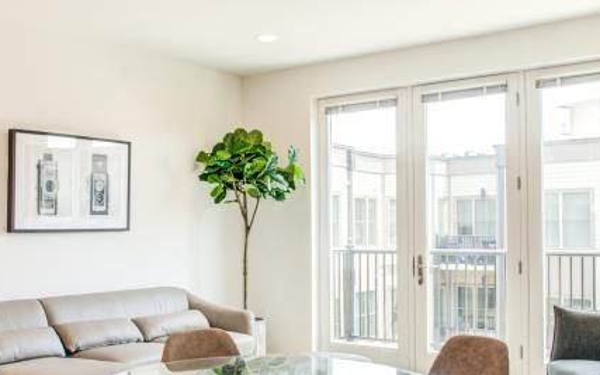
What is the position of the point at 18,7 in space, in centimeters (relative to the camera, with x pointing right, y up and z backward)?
(-175, 112, -440)

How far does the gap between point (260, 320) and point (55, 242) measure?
1835mm

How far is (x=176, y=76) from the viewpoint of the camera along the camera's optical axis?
5.93 metres

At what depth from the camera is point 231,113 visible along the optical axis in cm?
653

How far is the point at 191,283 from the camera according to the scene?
6.00m

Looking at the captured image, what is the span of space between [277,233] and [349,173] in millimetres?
817

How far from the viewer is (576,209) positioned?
5.16 meters

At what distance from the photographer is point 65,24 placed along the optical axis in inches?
189

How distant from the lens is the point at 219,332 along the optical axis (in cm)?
324

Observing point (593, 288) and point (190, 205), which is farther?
point (190, 205)

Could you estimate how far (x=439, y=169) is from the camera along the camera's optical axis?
574cm

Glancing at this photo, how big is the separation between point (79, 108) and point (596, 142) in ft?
11.8

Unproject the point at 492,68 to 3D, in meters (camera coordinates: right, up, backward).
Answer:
(1.38, 0.86, -5.40)

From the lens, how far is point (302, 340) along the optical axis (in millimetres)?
6135

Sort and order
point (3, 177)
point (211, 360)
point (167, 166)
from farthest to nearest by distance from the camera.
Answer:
point (167, 166)
point (3, 177)
point (211, 360)

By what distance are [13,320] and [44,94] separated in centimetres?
158

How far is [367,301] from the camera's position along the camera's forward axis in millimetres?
6069

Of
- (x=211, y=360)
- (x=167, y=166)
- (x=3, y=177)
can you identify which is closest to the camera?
(x=211, y=360)

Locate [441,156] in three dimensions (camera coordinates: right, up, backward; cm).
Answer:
(109, 24, -573)

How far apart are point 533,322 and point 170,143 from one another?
10.1 feet

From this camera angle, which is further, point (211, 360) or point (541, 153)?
point (541, 153)

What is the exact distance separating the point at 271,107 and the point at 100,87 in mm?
1709

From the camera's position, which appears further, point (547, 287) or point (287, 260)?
point (287, 260)
